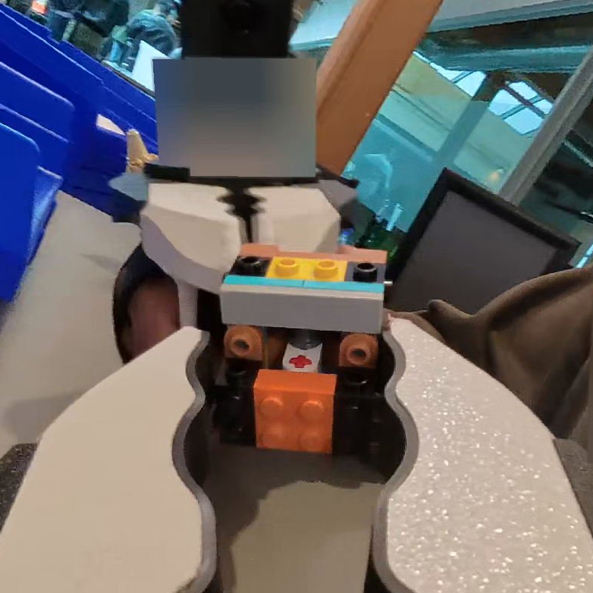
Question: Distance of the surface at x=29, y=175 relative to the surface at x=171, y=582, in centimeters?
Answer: 24.5 centimeters

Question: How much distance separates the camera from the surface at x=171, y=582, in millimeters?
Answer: 68 millimeters

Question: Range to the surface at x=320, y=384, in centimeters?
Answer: 12.0 centimeters

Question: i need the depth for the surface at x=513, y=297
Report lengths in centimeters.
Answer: 45.8 centimeters

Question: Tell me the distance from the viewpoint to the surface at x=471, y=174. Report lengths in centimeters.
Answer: 477.4 centimeters

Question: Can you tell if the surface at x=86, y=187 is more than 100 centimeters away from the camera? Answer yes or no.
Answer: no

